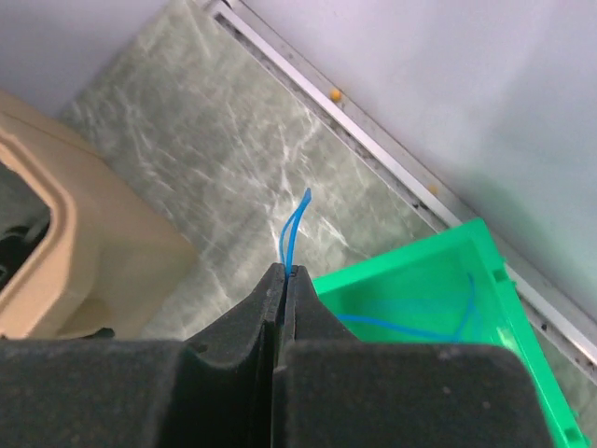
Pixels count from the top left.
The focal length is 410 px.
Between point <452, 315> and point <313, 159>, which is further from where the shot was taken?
Point <313, 159>
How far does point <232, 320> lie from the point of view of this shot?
9.1 cm
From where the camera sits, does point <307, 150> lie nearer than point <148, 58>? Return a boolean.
True
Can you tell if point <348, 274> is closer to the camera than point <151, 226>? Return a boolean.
True
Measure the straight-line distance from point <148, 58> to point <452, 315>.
37.7 cm
